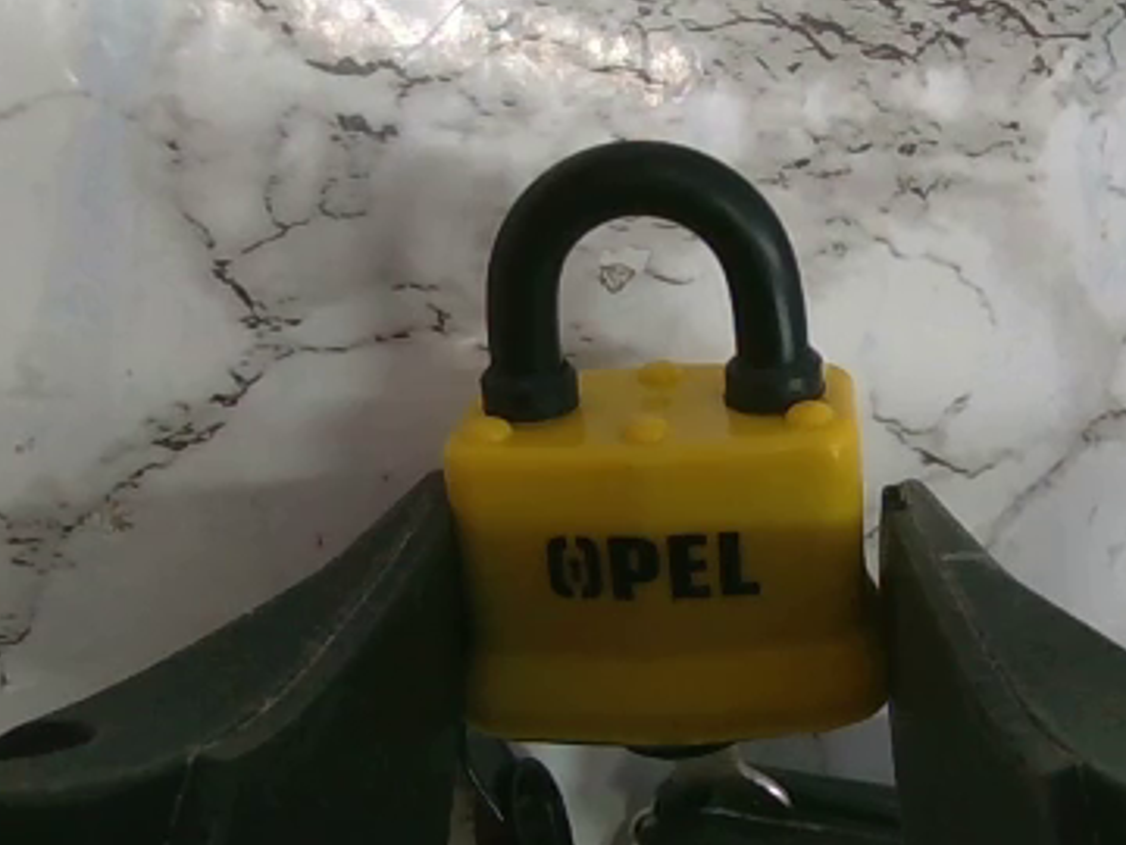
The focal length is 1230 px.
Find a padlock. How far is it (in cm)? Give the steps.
Pixel: (658, 517)
Edges: (624, 146), (682, 744)
Size in pixels = √((682 − 624)² + (744 − 146)²) = 601 px
True size ≈ 6.2 cm
Depth = focal length × true size ÷ size in pixels = 1230 × 6.2 ÷ 601 = 12.7 cm
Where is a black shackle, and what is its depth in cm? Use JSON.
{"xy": [633, 179], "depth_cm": 12.2}
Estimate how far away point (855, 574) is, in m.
0.13
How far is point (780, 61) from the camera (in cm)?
16.8
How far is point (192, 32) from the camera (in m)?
0.13
